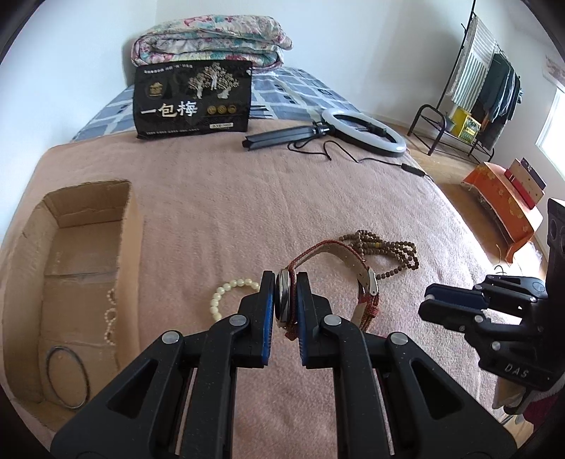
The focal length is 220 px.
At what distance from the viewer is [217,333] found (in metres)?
0.07

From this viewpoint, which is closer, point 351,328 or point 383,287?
point 351,328

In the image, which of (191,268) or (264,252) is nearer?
(191,268)

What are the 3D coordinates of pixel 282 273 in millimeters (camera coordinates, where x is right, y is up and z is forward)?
(-1, -27, 113)

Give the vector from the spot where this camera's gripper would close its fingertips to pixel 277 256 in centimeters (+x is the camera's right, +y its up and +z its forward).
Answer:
(-0.6, -0.2, 11.1)

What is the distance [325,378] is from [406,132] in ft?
7.04

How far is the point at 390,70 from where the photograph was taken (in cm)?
133.1

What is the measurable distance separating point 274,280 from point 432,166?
68.44 inches

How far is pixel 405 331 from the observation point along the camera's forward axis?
0.20 meters

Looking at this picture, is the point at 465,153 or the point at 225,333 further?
the point at 465,153

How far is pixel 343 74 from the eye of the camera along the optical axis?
1.34 m

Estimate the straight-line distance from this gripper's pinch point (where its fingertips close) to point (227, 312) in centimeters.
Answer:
9.2

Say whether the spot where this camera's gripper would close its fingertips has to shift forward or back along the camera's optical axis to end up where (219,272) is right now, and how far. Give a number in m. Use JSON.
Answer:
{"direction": "forward", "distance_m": 0.084}

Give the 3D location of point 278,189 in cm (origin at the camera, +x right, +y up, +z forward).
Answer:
(-0.8, 4.8, 31.5)

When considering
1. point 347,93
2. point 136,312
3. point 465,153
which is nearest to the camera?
point 136,312

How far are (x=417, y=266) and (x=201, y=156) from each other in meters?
0.37

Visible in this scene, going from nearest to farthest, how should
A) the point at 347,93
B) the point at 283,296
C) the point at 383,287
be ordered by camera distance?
1. the point at 283,296
2. the point at 383,287
3. the point at 347,93

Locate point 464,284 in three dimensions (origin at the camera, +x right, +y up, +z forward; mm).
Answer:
(298, -102, 256)

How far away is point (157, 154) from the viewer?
32.5cm

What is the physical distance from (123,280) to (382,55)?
1980 mm

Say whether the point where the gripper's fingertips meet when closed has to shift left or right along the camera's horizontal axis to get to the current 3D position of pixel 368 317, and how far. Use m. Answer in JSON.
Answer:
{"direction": "right", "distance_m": 0.047}

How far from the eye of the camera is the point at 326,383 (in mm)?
156

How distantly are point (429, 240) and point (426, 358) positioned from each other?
32.0cm

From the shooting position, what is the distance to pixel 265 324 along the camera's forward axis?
7.9 cm

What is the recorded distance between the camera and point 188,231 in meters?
0.24

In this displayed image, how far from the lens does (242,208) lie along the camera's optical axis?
0.28 meters

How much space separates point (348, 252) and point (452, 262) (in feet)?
0.98
